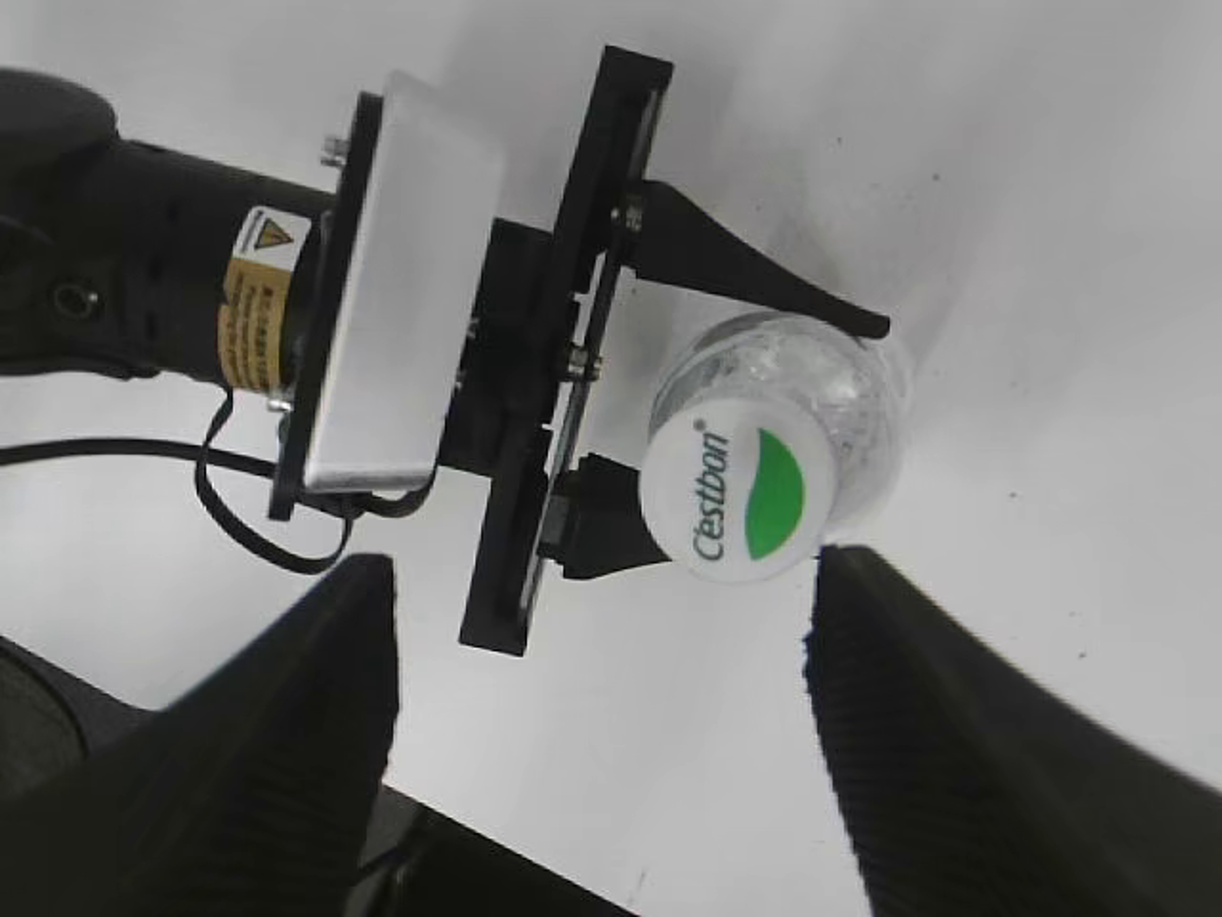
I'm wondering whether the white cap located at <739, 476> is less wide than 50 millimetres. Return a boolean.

True

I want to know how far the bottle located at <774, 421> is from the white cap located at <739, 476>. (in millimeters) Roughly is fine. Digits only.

10

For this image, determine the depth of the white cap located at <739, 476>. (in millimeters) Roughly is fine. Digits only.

146

